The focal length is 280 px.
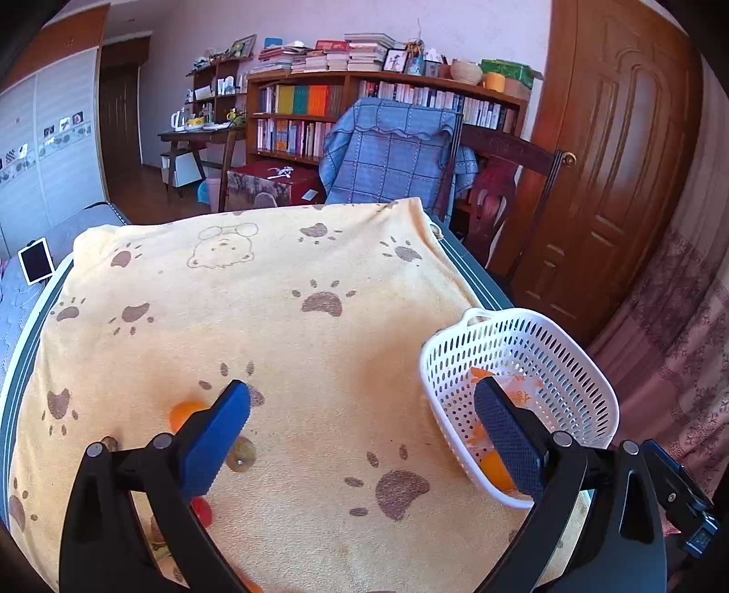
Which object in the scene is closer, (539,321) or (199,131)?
(539,321)

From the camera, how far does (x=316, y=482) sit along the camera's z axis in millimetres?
184

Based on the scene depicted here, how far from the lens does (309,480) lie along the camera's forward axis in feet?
0.605

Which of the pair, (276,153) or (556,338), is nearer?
(556,338)

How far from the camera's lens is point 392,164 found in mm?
1022

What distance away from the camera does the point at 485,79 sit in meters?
0.767

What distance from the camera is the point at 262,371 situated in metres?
0.249

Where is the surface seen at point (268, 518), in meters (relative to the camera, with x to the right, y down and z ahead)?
(-0.070, 0.162, 0.154)

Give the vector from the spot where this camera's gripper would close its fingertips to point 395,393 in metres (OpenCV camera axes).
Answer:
(0.032, 0.053, 0.123)

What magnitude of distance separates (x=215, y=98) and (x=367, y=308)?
94.80 inches

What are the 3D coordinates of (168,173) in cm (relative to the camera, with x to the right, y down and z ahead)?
(-204.6, -134.6, 221.5)

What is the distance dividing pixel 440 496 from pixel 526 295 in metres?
1.450

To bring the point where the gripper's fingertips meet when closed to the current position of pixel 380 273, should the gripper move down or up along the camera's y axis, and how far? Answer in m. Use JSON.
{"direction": "up", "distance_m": 0.071}

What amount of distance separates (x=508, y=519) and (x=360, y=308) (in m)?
0.272

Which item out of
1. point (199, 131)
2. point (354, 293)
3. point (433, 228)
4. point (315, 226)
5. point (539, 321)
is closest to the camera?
point (539, 321)

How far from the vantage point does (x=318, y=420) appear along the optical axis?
8.81 inches

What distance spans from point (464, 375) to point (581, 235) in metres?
1.291

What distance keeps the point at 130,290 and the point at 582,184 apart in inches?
61.33

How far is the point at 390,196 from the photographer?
108.7 centimetres

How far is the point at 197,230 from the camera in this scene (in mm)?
389

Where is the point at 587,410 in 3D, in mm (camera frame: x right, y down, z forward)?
(215, 105, 187)

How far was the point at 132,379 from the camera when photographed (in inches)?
8.03

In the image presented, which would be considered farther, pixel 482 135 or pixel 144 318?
pixel 482 135

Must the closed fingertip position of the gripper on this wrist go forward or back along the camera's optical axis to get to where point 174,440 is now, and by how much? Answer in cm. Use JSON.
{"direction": "back", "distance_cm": 6.9}

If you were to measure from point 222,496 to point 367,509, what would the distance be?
0.373ft

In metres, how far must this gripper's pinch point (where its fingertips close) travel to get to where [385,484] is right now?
0.127

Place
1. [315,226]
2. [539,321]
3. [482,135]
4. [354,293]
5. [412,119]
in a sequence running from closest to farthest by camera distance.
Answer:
[539,321] < [354,293] < [315,226] < [482,135] < [412,119]
